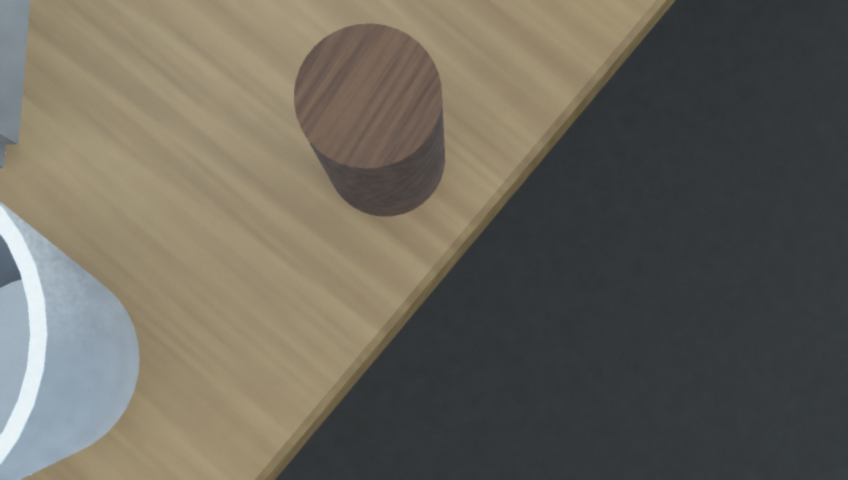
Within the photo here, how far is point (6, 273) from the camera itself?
1.045 feet

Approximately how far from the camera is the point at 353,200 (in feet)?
1.035

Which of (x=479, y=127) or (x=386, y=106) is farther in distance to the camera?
(x=479, y=127)

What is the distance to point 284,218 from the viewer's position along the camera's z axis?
13.04 inches

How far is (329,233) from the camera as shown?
330 millimetres

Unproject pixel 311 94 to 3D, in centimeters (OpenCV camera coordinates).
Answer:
(-2.4, -3.2, 26.6)

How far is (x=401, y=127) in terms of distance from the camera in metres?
0.264

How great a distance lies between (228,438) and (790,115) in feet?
3.035

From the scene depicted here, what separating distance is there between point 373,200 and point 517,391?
2.724 feet

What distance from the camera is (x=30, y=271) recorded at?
22.2 centimetres

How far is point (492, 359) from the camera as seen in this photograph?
1.121 meters

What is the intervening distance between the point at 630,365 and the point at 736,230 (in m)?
0.159

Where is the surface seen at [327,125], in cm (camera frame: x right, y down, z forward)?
(-2.1, -2.5, 26.5)

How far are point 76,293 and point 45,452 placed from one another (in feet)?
0.110

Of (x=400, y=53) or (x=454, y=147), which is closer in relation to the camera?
(x=400, y=53)

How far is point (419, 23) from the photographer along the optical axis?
0.337 m

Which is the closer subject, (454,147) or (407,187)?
(407,187)
